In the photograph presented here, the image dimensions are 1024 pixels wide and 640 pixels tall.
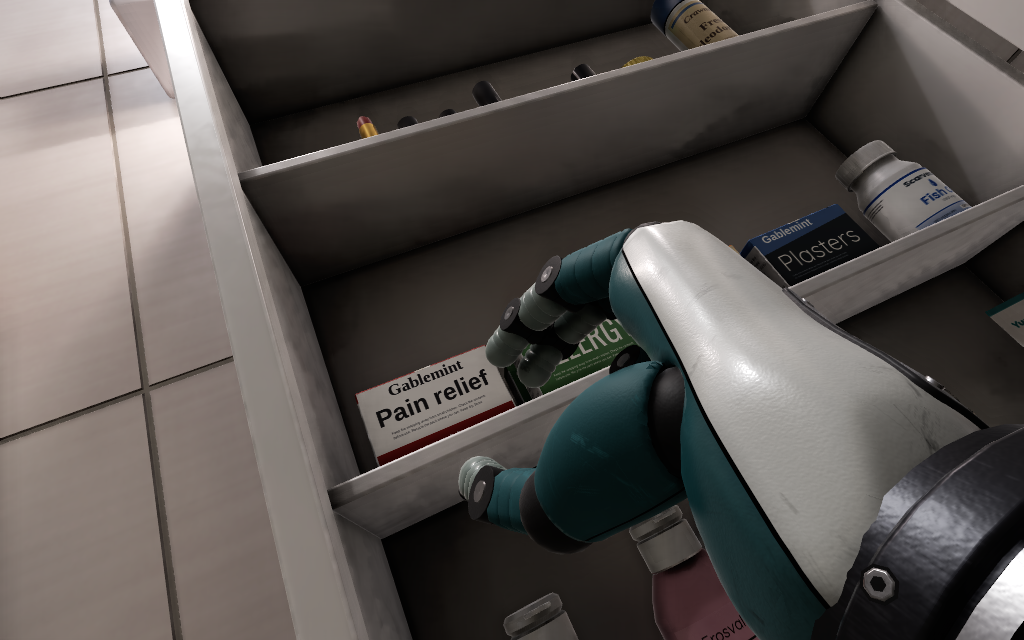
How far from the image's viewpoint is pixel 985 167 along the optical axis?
0.430 meters

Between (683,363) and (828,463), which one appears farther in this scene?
(683,363)

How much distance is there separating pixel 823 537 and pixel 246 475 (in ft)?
1.259

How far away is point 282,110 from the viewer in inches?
20.90

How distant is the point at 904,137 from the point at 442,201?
44.5cm

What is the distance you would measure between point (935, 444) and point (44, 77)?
0.814 metres

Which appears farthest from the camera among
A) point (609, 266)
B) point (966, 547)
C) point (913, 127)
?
point (913, 127)

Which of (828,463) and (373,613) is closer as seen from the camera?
(828,463)

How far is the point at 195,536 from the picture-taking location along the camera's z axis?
0.339m

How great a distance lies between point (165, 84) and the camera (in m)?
0.532

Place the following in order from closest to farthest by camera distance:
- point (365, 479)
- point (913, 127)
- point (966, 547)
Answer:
point (966, 547)
point (365, 479)
point (913, 127)

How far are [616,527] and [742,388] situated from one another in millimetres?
48

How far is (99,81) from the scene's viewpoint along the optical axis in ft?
1.840

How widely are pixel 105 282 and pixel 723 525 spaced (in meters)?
0.528

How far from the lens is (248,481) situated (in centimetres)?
35.7

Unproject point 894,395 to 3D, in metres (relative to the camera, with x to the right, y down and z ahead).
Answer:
(0.054, 0.011, 0.071)

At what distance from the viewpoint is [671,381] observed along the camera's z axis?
0.319 ft

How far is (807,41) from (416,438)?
19.26 inches

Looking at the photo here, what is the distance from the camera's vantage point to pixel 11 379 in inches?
15.26

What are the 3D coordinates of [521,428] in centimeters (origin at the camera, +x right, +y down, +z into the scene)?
(0.5, 5.6, 25.8)

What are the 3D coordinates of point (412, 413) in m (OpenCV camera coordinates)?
(-0.055, 0.051, 0.275)

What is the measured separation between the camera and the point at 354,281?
1.432 feet

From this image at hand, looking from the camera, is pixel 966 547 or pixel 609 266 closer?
pixel 966 547
